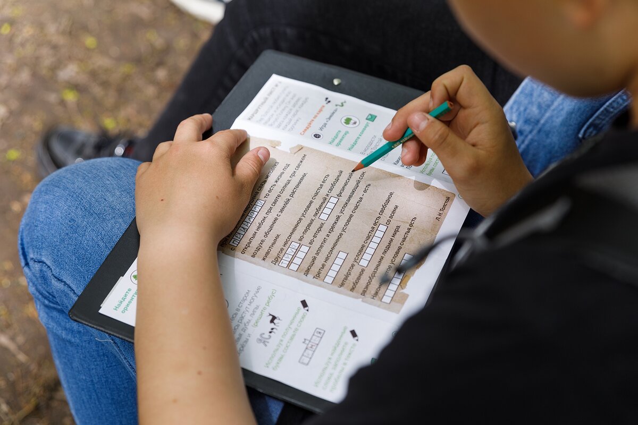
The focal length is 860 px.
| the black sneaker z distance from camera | 1118 mm. |
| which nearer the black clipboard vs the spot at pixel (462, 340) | The spot at pixel (462, 340). |
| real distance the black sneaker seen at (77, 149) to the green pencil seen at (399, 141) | 577 mm. |
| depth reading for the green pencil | 682 mm. |
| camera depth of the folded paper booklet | 647 mm. |
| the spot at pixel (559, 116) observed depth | 740 mm. |
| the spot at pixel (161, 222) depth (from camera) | 637 mm. |
